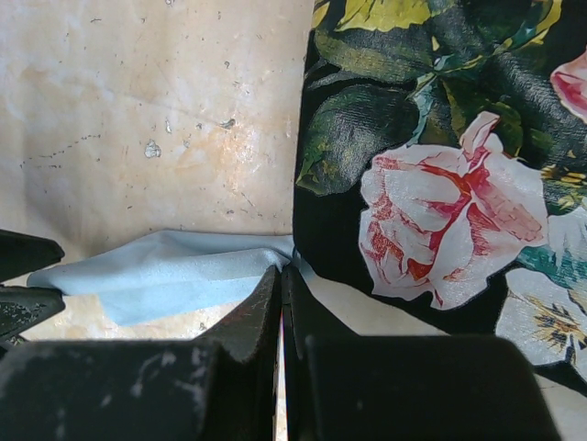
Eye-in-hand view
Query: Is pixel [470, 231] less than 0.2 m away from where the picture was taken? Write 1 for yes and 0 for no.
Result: 1
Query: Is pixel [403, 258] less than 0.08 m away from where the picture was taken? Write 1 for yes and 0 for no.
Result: 0
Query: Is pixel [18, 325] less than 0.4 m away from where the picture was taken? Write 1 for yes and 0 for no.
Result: 1
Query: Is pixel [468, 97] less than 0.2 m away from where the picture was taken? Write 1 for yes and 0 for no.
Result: 1
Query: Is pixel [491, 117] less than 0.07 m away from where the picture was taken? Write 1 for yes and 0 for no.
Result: 0
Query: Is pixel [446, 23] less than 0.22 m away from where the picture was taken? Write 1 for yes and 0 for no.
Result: 1
